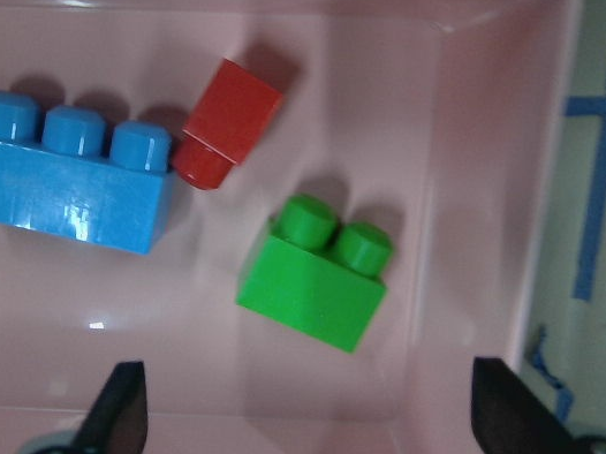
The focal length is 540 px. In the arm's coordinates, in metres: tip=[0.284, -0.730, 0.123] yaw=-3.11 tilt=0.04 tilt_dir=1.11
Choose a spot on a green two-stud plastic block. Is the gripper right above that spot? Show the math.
Green two-stud plastic block: at (311, 273)
Where the gripper would land: (296, 279)
Error right in the image: about 0.007 m
Error up in the image: about 0.003 m
Image right, in the arm's axes = (cos(yaw), sin(yaw)) = (cos(-3.11), sin(-3.11)) = (-1.000, -0.032)
Image up, in the arm's axes = (-sin(yaw), cos(yaw)) = (0.032, -1.000)
Move = error right * image right + error up * image up = 0.007 * (-1.000, -0.032) + 0.003 * (0.032, -1.000) = (-0.007, -0.003) m
Target = tip + move = (0.284, -0.730) + (-0.007, -0.003) = (0.277, -0.733) m
Length of the move = sqrt((-0.007)^2 + (-0.003)^2) = 0.008 m
Lined up (within 0.02 m)? 0.008 < 0.02, so yes
